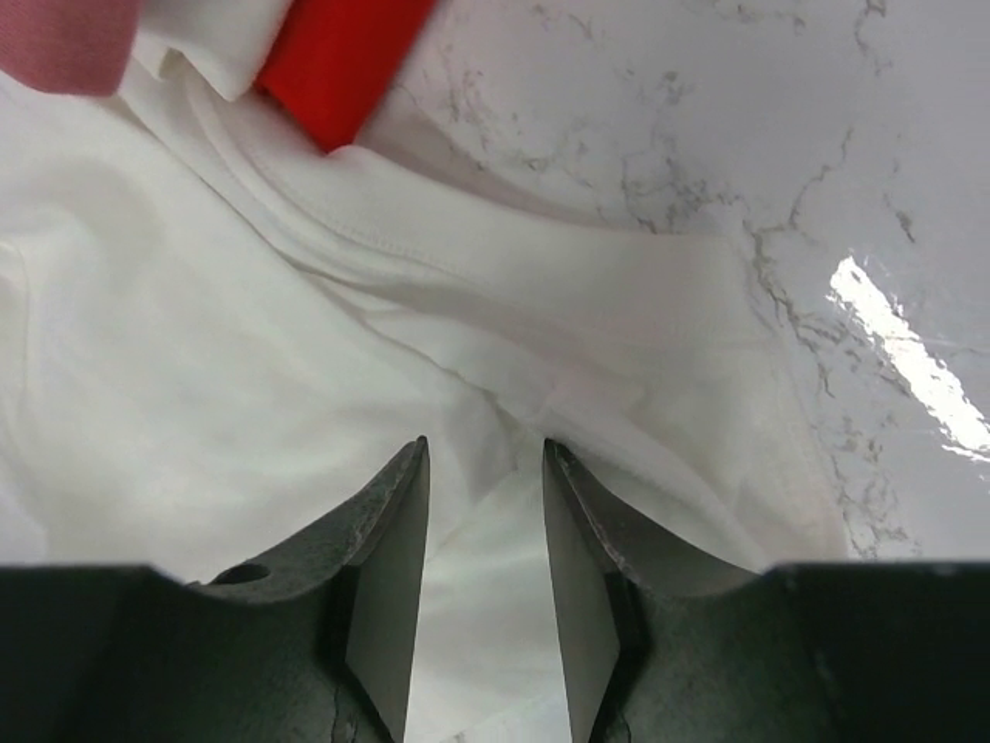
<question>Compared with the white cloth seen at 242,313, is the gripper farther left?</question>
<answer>No</answer>
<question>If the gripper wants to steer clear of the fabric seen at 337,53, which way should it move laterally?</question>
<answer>Right</answer>
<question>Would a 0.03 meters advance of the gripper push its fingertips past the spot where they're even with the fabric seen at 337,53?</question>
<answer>No</answer>
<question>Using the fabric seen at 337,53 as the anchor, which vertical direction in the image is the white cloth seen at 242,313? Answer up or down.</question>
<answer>Down</answer>
